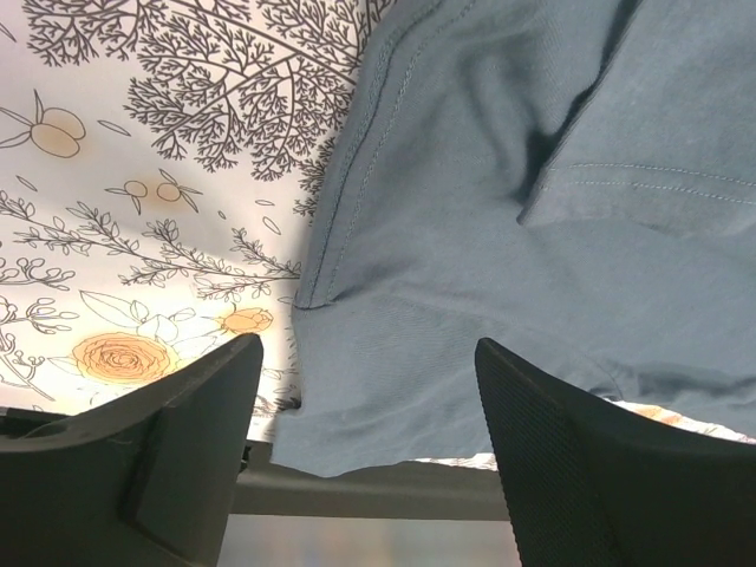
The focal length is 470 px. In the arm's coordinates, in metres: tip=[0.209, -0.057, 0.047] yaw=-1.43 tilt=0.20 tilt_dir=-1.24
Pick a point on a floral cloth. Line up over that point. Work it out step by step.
Floral cloth: pixel (169, 126)
Going straight down, the gripper lands at: (346, 266)
Offset right in the image ≈ -0.046 m
Offset up in the image ≈ 0.060 m
Image right, in the arm's axes = (cos(yaw), sin(yaw)) = (cos(-1.43), sin(-1.43)) = (0.140, -0.990)
Image up, in the arm's axes = (-sin(yaw), cos(yaw)) = (0.990, 0.140)
Move = offset right × image right + offset up × image up = -0.046 × (0.140, -0.990) + 0.060 × (0.990, 0.140) = (0.053, 0.054) m
Goal = tip + move = (0.209, -0.057) + (0.053, 0.054) = (0.262, -0.003) m
Distance to move = √(0.053² + 0.054²) = 0.076 m
Lined up before the move (within 0.02 m)? 0.076 ≥ 0.02, so no
